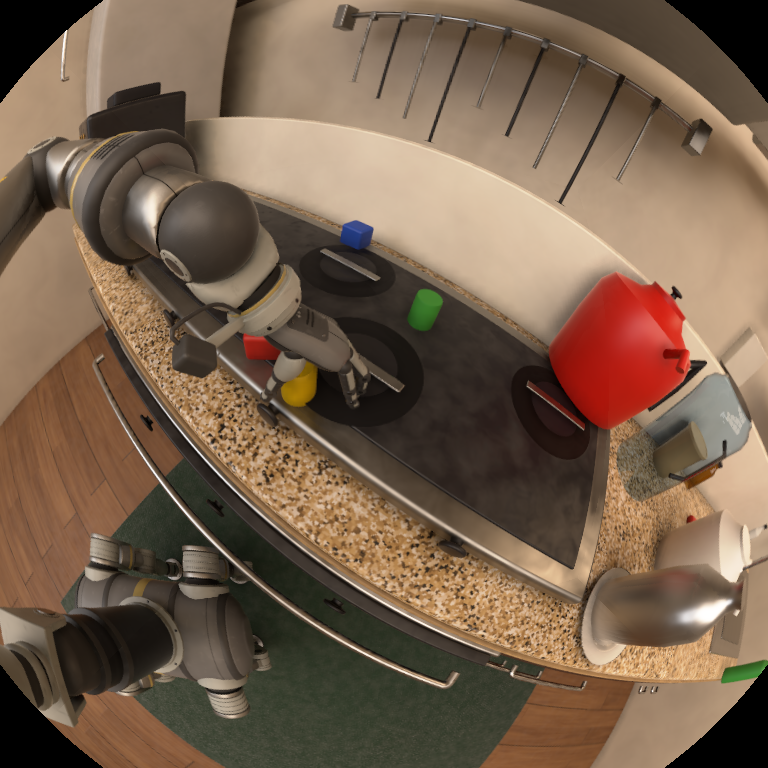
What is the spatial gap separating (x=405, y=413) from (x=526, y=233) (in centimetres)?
44.3

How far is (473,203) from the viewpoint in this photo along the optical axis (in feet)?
1.617

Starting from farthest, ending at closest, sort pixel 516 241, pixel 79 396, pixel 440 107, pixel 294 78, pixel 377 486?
pixel 79 396 → pixel 294 78 → pixel 440 107 → pixel 516 241 → pixel 377 486

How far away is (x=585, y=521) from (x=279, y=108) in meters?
1.917

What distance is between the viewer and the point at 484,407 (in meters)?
0.400

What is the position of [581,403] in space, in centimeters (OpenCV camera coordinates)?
(35.0, 3.5, 42.4)

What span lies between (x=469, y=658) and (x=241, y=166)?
4.755 ft

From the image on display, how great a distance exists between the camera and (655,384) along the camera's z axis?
0.312 m

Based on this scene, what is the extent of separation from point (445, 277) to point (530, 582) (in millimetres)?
636

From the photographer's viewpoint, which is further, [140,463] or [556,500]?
[140,463]

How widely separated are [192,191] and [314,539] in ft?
1.107

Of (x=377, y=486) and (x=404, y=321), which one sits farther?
(x=404, y=321)

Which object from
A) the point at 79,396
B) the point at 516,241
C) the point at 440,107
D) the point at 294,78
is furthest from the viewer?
the point at 79,396

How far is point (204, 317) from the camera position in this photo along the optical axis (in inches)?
15.01

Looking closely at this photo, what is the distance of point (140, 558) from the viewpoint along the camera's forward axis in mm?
513

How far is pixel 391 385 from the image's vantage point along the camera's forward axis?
368 mm

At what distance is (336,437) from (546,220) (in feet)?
1.779

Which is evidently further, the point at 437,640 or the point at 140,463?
the point at 140,463

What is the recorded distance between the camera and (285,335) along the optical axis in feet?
0.714

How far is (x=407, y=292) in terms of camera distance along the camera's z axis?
518mm

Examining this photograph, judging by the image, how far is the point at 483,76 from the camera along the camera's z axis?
51.4 cm

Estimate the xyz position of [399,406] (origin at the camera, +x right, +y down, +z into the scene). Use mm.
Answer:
(20, 29, 365)

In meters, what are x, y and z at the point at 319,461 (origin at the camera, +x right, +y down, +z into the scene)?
(-0.079, 0.095, 0.337)
